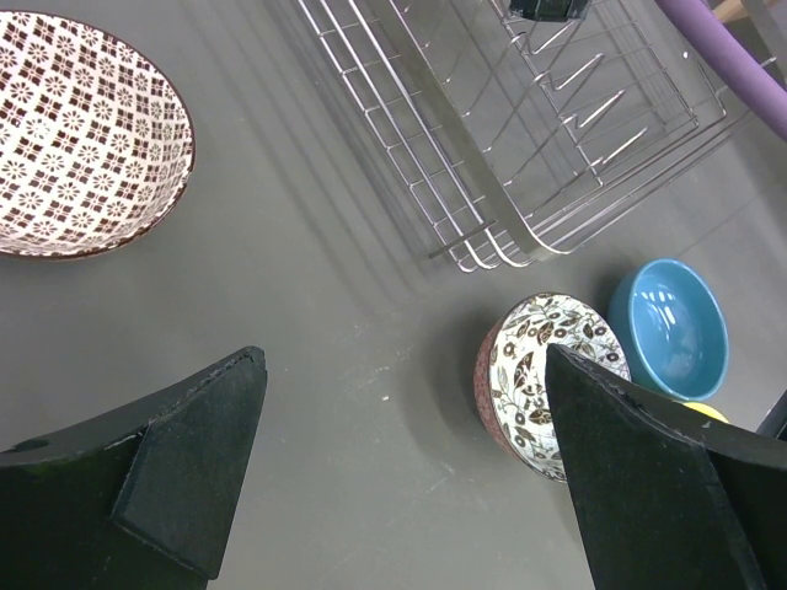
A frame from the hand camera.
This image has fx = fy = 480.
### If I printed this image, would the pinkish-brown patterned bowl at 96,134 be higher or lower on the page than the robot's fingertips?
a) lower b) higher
b

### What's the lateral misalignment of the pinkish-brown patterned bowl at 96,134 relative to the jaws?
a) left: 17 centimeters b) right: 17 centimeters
a

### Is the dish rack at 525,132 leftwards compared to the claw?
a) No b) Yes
a

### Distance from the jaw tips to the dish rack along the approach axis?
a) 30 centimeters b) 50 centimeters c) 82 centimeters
a

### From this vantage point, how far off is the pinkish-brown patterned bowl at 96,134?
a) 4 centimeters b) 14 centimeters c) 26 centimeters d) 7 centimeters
c

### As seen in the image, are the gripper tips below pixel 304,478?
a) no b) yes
a

